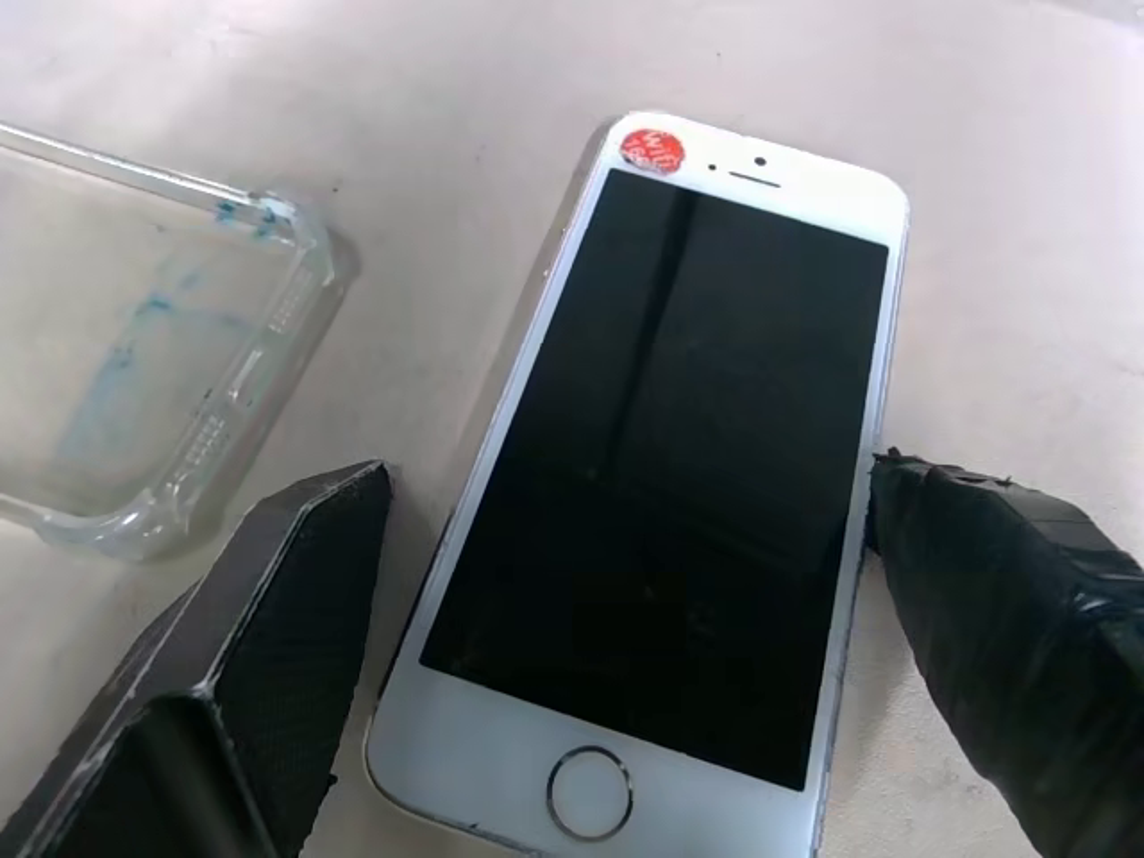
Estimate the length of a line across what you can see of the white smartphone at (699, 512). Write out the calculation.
Actual span ~ 5.5 cm
Endpoints: (478, 452), (860, 557)
Span in the image = sqrt((860 - 478)**2 + (557 - 452)**2) = 396 px
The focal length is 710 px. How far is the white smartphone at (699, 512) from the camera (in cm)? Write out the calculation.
Depth = focal length * actual span / span in the image = 710 * 5.5 / 396 = 9.9 cm
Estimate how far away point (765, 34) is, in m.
0.143
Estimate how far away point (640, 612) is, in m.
0.090
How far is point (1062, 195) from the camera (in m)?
0.130
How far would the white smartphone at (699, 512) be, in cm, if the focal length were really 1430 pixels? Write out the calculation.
Depth = focal length * actual span / span in the image = 1430 * 5.5 / 396 = 19.9 cm
